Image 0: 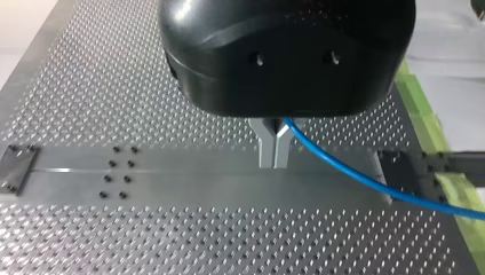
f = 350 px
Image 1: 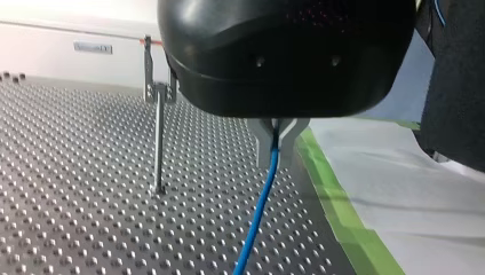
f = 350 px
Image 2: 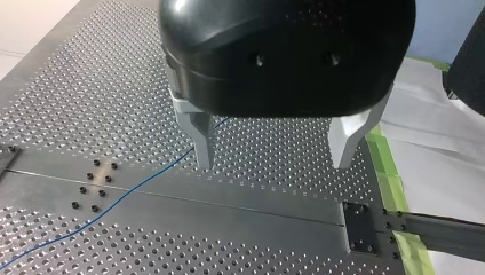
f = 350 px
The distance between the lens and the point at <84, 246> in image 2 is 0.502 m.
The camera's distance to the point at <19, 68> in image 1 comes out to 1.132 m.
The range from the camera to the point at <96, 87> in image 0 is 0.687 m.
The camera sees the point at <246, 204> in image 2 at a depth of 0.605 m.
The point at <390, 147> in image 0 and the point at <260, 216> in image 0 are 0.271 m apart.
